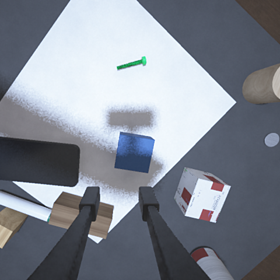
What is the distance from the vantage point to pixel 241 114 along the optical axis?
249 millimetres

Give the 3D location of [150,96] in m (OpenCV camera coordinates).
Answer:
(0.015, -0.069, 0.224)

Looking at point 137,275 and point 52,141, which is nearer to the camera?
point 52,141

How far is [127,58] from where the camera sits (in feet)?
0.688

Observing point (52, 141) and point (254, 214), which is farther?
point (254, 214)

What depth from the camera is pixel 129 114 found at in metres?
0.225

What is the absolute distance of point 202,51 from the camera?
22.3cm

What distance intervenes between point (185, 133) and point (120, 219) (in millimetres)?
191

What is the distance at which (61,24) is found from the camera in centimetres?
18.9

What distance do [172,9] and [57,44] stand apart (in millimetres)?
172

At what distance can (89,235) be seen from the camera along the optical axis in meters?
0.254

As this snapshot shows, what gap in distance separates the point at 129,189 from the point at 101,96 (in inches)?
6.45

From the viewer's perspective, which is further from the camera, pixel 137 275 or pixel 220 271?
pixel 137 275

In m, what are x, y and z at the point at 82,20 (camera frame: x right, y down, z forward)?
(-0.084, -0.172, 0.192)

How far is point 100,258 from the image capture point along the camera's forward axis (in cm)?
26.6

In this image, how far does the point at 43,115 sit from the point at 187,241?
34.2cm

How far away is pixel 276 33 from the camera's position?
0.847 meters
